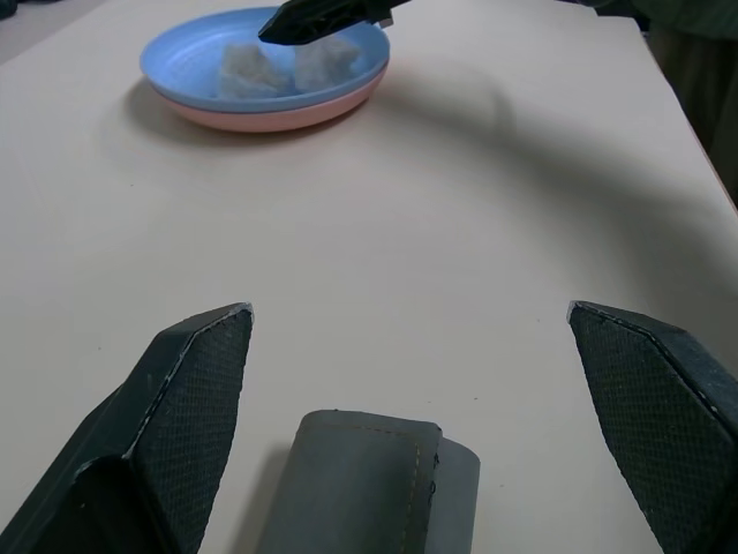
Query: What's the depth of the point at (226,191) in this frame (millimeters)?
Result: 281 mm.
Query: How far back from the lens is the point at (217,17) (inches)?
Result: 15.5 in.
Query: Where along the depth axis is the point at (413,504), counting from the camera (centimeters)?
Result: 12.8 cm.
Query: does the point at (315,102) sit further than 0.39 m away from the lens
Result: Nope.
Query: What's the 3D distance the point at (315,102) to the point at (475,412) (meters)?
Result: 0.220 m.
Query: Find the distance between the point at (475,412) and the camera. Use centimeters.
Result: 18.2 cm.
